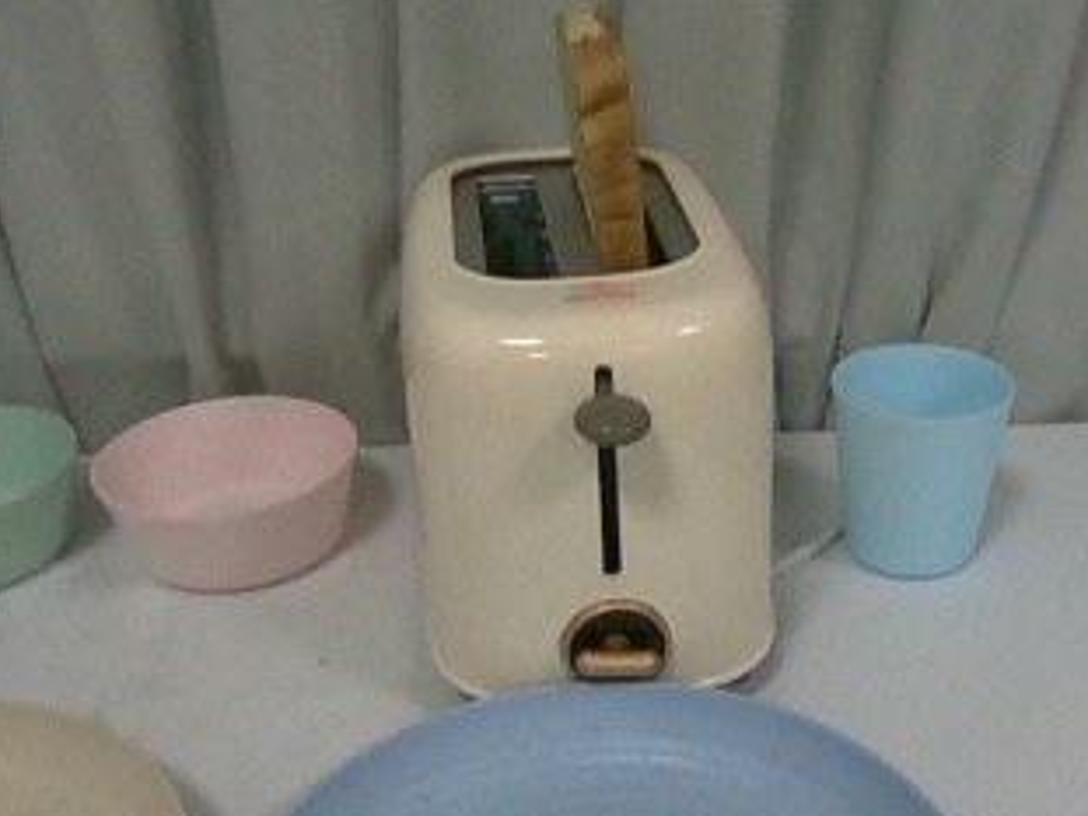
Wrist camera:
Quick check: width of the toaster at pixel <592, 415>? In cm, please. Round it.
13
